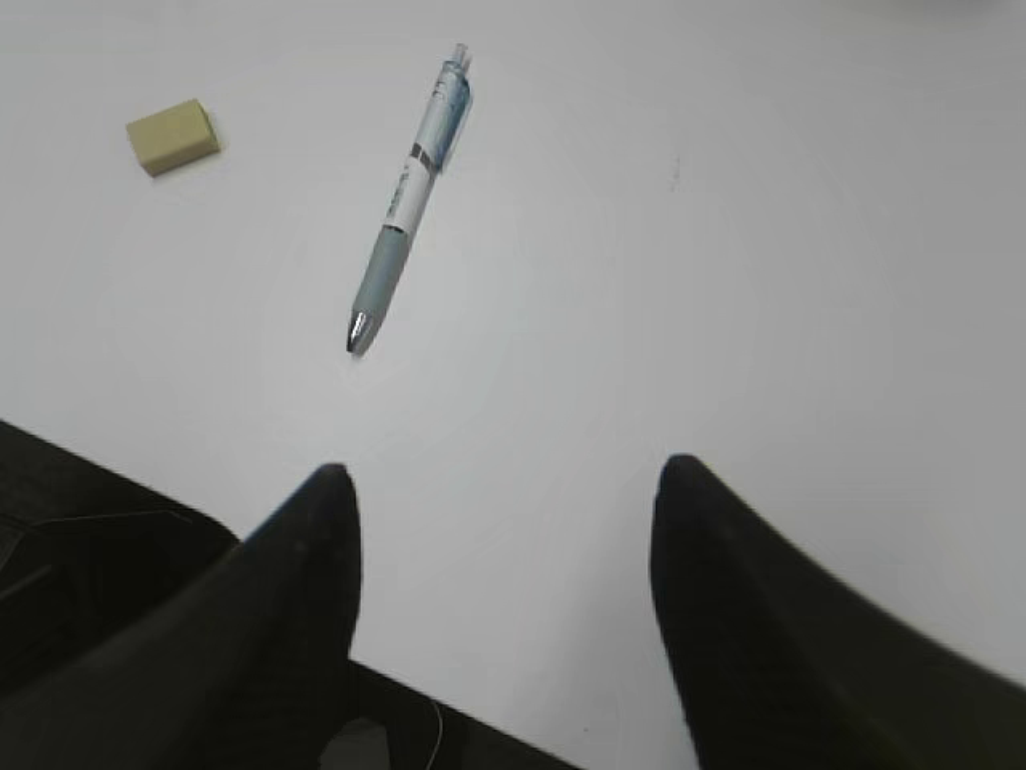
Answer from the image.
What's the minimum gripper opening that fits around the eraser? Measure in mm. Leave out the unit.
23

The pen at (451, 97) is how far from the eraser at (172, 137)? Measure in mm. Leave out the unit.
118

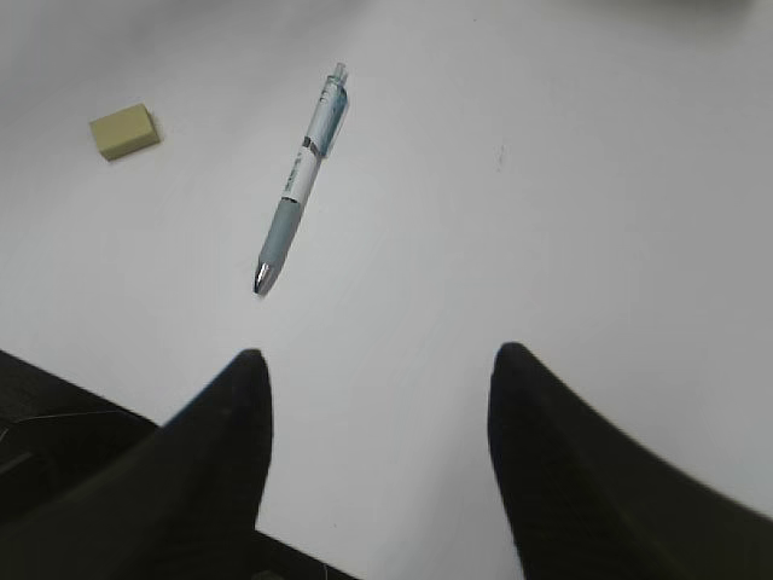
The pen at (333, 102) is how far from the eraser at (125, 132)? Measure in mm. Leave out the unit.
117

